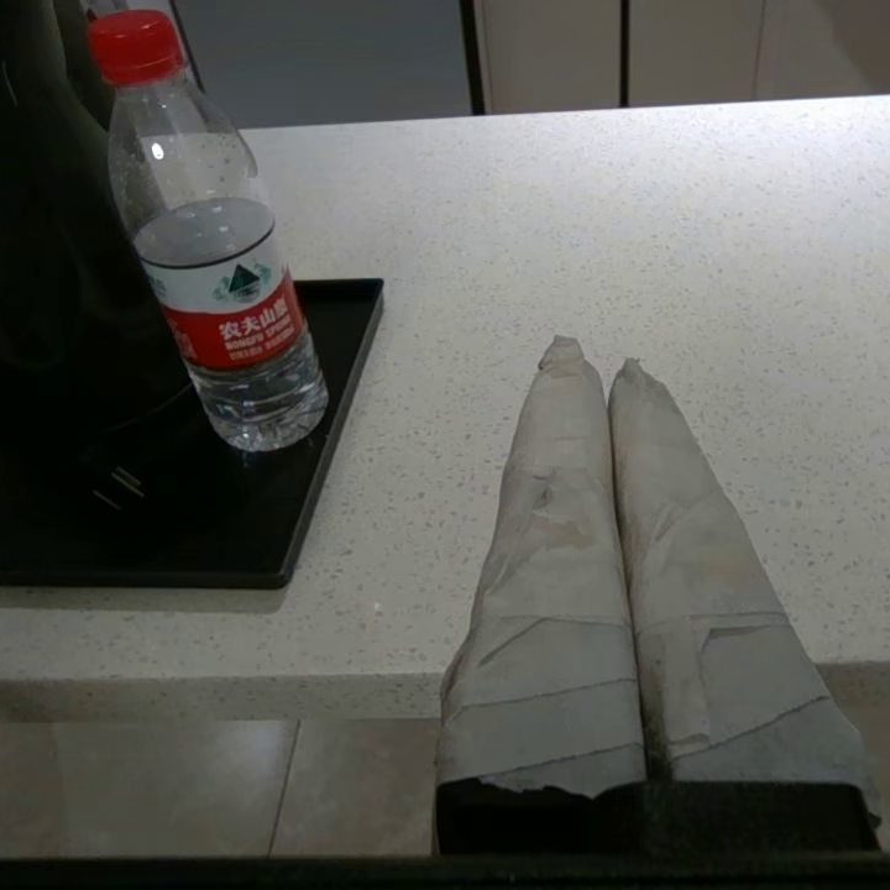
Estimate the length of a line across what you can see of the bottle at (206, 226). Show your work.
Actual size ≈ 6.1 cm
Edges: (136, 251), (267, 206)
Size in pixels = √((267 - 136)² + (251 - 206)²) = 139 px
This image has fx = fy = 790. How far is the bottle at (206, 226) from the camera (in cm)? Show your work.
Depth = focal length × actual size / size in pixels = 790 × 6.1 / 139 = 34.7 cm
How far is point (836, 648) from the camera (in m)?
0.321
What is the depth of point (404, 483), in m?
0.399
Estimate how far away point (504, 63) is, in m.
1.728
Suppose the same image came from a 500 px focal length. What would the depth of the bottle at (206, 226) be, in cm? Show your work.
Depth = focal length × actual size / size in pixels = 500 × 6.1 / 139 = 21.9 cm
